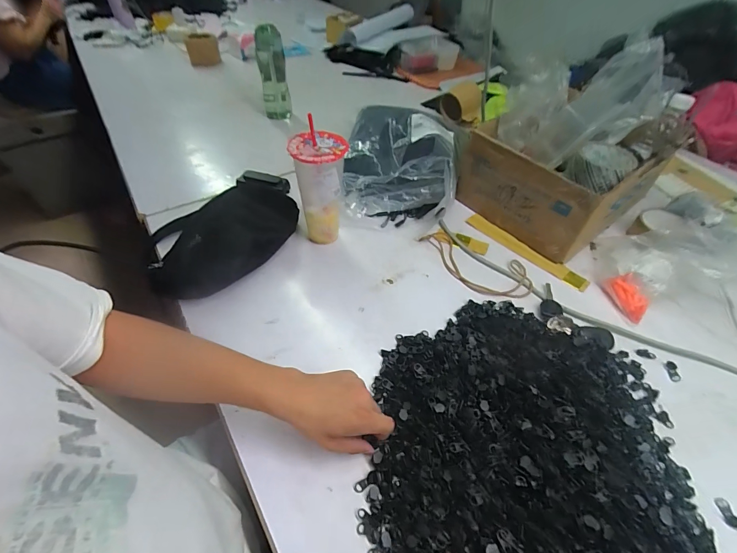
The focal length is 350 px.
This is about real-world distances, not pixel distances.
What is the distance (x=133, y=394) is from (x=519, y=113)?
0.718 m

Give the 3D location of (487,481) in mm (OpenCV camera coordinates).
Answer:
(124, 213, 366)

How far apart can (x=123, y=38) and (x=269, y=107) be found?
2.576ft

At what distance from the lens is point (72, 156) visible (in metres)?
1.575

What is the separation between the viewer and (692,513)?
1.244 feet

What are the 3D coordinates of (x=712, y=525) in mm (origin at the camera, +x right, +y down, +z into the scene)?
(366, 265, 374)

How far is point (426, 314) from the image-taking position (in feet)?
1.775

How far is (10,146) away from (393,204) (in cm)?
187.8

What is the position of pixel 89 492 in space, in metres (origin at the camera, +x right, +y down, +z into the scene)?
(-0.178, 0.138, 0.224)

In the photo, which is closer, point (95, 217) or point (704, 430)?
point (704, 430)

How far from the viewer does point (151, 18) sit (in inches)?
52.94

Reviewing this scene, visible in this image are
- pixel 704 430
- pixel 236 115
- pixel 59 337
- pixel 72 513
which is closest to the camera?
pixel 72 513

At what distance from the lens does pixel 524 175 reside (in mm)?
588

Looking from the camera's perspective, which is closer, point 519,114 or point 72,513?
point 72,513

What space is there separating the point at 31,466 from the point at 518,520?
38.7 cm

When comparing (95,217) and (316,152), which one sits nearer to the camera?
(316,152)

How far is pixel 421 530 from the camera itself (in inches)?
13.74

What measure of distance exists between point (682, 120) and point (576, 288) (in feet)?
1.229

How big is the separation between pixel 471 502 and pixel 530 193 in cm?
47.7

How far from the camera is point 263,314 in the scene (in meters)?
0.534

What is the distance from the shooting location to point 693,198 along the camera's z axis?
673 mm

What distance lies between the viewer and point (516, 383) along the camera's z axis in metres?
0.437

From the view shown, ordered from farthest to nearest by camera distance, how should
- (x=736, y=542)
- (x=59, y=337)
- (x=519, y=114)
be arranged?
(x=519, y=114)
(x=736, y=542)
(x=59, y=337)
